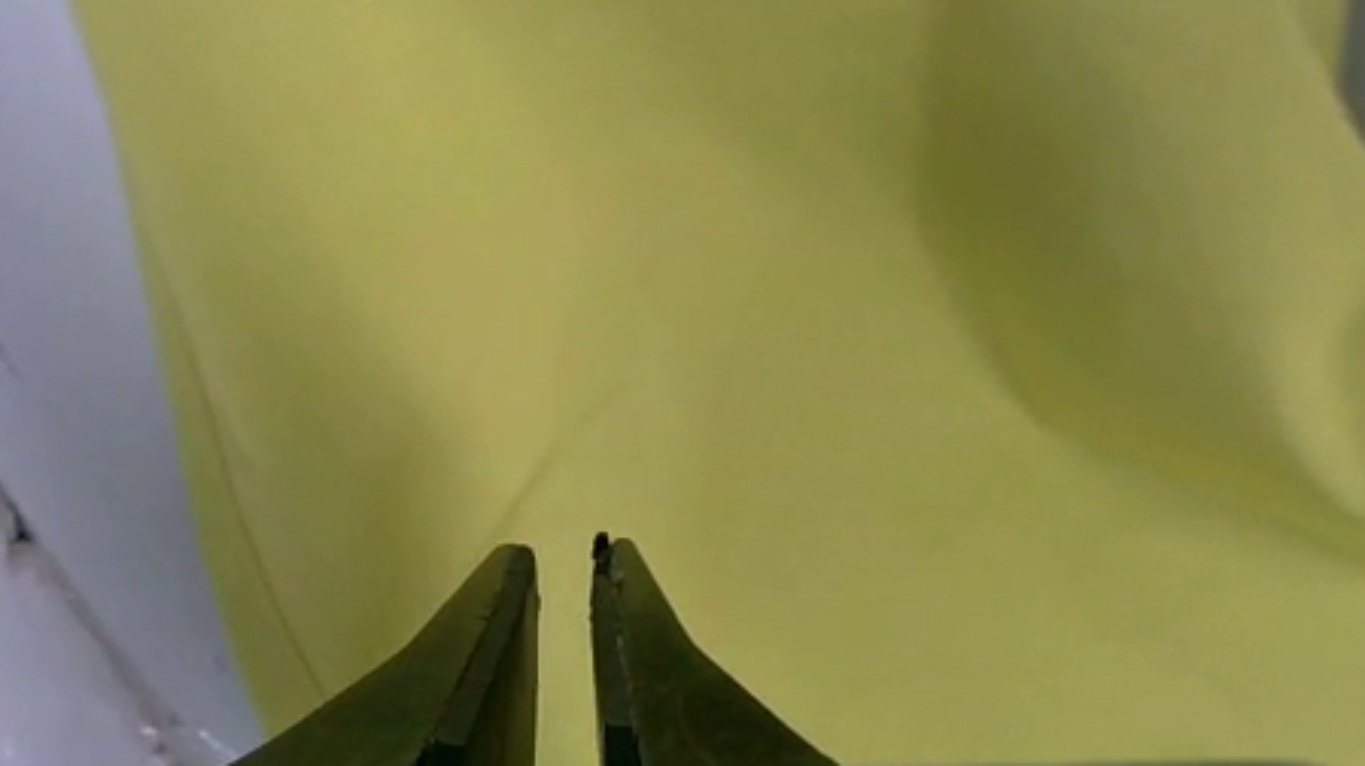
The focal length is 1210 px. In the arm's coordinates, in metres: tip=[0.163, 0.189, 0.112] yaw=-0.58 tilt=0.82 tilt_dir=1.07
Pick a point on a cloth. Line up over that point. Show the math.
Cloth: pixel (755, 129)
Going straight down, the gripper lands at: (619, 488)
Gap right in the picture ≈ 0.026 m
Gap up in the picture ≈ 0.065 m
Picture right, in the arm's axes = (cos(yaw), sin(yaw)) = (cos(-0.58), sin(-0.58)) = (0.836, -0.548)
Picture up, in the arm's axes = (-sin(yaw), cos(yaw)) = (0.548, 0.836)
Move = gap right · picture right + gap up · picture up = 0.026 · (0.836, -0.548) + 0.065 · (0.548, 0.836) = (0.057, 0.040) m
Goal = tip + move = (0.163, 0.189) + (0.057, 0.040) = (0.220, 0.229) m
Length of the move = √(0.057² + 0.040²) = 0.070 m
Lined up already (within 0.02 m)? 0.070 ≥ 0.02, so no
